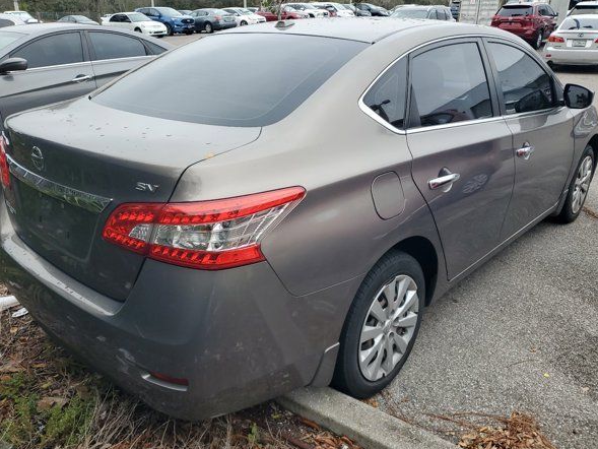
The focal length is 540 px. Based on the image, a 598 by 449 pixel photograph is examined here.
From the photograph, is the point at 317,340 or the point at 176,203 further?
the point at 317,340

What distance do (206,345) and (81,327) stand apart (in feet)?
1.85

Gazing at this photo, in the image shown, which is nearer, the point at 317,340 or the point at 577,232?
the point at 317,340

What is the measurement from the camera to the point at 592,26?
15.0m

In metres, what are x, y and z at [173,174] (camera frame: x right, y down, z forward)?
(-0.41, -0.17, 1.78)

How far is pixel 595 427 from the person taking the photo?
2484 millimetres

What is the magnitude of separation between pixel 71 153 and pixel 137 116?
44 cm

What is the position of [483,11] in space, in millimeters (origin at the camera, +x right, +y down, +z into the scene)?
(8698, -10015, 25701)

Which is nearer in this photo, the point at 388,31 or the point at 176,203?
the point at 176,203

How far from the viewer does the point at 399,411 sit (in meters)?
2.55

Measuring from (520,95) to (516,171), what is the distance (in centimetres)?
55

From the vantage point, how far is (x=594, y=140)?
482cm

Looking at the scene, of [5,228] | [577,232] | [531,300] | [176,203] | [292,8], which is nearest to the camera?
[176,203]

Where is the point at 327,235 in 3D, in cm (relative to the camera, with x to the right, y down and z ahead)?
(11, 4, 203)

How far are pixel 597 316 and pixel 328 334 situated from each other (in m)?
2.14

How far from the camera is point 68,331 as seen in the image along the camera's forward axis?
2.13 metres

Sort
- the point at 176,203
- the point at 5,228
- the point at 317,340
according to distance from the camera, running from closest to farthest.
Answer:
the point at 176,203, the point at 317,340, the point at 5,228

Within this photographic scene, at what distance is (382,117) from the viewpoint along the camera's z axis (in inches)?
96.0

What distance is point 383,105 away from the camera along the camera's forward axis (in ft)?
8.11

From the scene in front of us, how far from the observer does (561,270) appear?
13.1 feet

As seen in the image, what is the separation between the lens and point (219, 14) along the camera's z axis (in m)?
34.7

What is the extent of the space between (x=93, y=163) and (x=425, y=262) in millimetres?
1720

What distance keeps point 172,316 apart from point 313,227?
1.93ft
